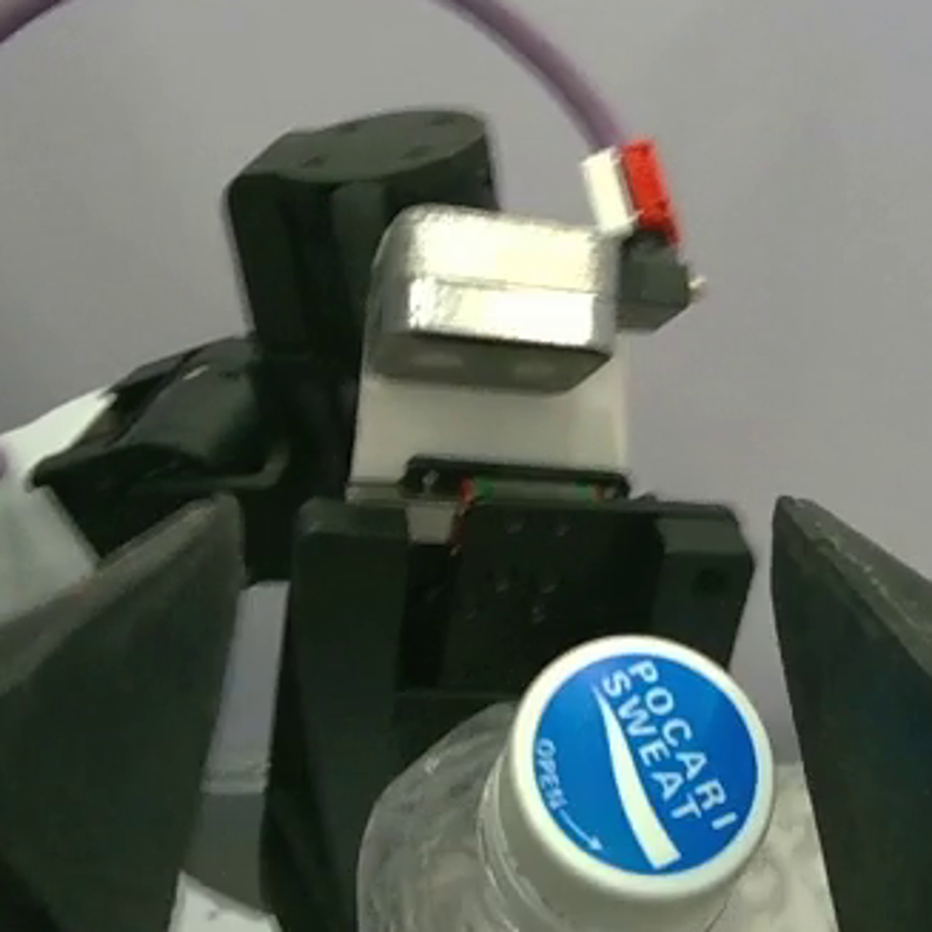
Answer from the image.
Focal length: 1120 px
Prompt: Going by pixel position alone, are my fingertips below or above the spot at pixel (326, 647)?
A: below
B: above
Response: B: above

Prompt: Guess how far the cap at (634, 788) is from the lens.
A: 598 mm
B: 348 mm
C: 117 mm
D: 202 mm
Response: C: 117 mm

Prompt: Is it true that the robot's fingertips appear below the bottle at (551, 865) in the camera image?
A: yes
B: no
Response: B: no

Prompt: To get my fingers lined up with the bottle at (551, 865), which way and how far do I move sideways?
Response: Right: 6 mm

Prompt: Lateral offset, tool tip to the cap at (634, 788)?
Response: Right: 14 mm

